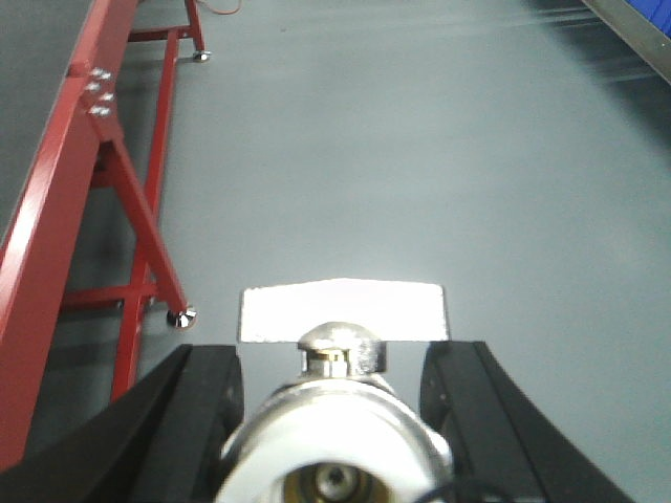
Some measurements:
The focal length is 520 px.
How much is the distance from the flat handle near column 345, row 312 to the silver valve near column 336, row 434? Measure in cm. 3.8
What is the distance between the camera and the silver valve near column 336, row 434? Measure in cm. 10.0
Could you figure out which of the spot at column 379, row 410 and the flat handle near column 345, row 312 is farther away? flat handle near column 345, row 312
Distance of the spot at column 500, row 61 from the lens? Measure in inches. 85.7
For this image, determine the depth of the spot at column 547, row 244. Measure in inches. 59.0
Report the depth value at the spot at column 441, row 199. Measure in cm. 163.4
